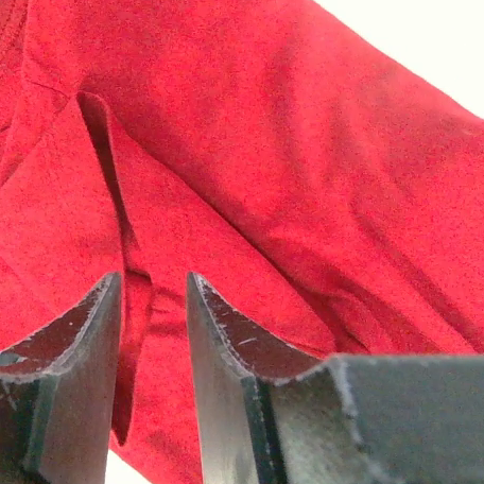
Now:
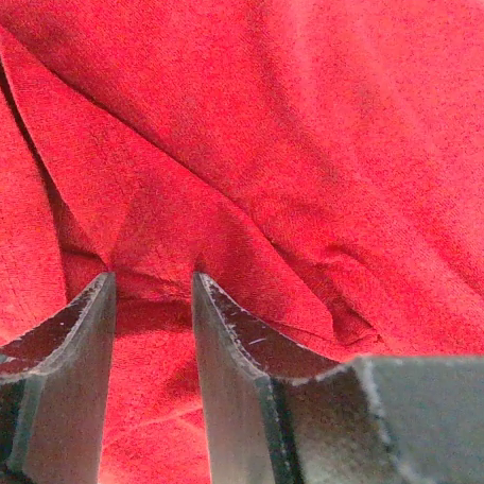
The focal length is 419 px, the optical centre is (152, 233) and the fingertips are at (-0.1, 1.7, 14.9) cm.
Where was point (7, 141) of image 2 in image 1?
[97, 191]
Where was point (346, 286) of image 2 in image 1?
[346, 315]
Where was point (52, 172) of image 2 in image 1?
[130, 216]
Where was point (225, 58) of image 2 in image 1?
[256, 139]
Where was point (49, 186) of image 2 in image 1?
[124, 225]
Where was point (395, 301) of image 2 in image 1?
[385, 330]
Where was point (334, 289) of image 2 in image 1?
[337, 317]
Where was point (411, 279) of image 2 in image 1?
[397, 313]
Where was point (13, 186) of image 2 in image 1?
[97, 222]
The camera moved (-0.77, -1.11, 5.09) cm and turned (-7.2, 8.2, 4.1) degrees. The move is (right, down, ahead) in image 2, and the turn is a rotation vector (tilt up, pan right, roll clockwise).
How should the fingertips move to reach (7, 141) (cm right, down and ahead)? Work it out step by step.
Match in image 1: (97, 191)
Lens distortion: small
Without the rotation = (97, 191) rotated by (7.2, -8.2, -4.1) degrees = (28, 141)
Shift in x = 28 - 7 = 21 px
Pixels from centre = 28 - 152 = -124 px
Depth = (focal length * move right - pixels from centre * move ahead) / shift = (419 * (-0.77) - (-124) * 5.09) / 21 = (-322.63 - (-631.16)) / 21 = 308.53 / 21 = 14.7 cm
Right of the camera = (x - centre x) * depth / focal length = (7 - 152) * 14.7 / 419 = -5.1 cm
Down from the camera = (y - centre y) * depth / focal length = (141 - 233) * 14.7 / 419 = -3.2 cm
Offset = (right, down, depth) - fingertips = (-5.1, -3.2, 14.7) - (-0.1, 1.7, 14.9) = (-5.0, -4.9, -0.2) cm
Between the fingers? no
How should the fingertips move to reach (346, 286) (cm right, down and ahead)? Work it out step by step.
Match in image 1: (346, 315)
Lens distortion: small
Without the rotation = (346, 315) rotated by (7.2, -8.2, -4.1) degrees = (278, 247)
Shift in x = 278 - 346 = -68 px
Pixels from centre = 278 - 152 = 126 px
Depth = (focal length * move right - pixels from centre * move ahead) / shift = (419 * (-0.77) - 126 * 5.09) / (-68) = (-322.63 - 641.34) / (-68) = -963.97 / (-68) = 14.2 cm
Right of the camera = (x - centre x) * depth / focal length = (346 - 152) * 14.2 / 419 = 6.6 cm
Down from the camera = (y - centre y) * depth / focal length = (286 - 233) * 14.2 / 419 = 1.8 cm
Offset = (right, down, depth) - fingertips = (6.6, 1.8, 14.2) - (-0.1, 1.7, 14.9) = (6.7, 0.1, -0.7) cm
Between the fingers? no
